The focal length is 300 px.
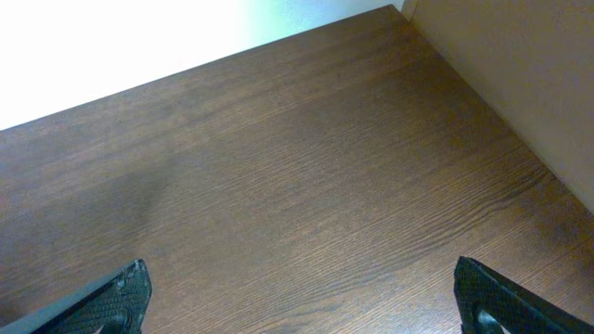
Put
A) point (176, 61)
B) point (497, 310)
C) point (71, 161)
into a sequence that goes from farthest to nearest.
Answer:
1. point (176, 61)
2. point (71, 161)
3. point (497, 310)

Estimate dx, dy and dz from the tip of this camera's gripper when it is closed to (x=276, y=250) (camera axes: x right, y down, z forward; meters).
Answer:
(-0.022, 0.070, 0.275)

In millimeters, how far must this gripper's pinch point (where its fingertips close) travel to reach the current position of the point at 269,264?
282

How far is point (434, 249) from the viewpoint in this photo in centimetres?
37.7

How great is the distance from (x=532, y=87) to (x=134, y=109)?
0.59m

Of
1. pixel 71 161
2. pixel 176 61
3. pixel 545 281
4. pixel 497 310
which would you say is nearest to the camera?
pixel 497 310

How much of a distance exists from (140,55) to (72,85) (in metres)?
0.10

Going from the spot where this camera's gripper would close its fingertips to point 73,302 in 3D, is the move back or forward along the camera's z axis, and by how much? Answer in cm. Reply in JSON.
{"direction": "back", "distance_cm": 2.7}

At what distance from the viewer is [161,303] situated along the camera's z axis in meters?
0.34

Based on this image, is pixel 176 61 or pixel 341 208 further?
pixel 176 61

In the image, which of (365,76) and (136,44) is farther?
(365,76)

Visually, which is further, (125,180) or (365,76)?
(365,76)

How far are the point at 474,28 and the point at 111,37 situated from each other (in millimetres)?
538

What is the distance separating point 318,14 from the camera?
20.81 inches

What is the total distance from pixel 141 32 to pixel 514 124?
0.57 m

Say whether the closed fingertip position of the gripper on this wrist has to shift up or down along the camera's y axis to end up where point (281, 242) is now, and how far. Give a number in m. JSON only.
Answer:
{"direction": "down", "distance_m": 0.060}

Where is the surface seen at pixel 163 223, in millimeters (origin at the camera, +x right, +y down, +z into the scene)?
(-166, 73, 381)

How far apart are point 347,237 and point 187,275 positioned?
0.655 ft

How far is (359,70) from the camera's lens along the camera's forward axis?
509 mm

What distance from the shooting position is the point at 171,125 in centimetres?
44.7

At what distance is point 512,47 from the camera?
0.43 meters

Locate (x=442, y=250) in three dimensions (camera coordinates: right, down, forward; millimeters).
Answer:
(186, 107, 376)

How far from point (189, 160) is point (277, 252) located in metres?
0.18

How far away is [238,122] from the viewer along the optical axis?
0.45 metres

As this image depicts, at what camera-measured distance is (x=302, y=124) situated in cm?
45.5

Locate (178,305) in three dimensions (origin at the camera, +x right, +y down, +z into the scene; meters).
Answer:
(-0.131, 0.158, 0.339)

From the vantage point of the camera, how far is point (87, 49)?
1.299ft
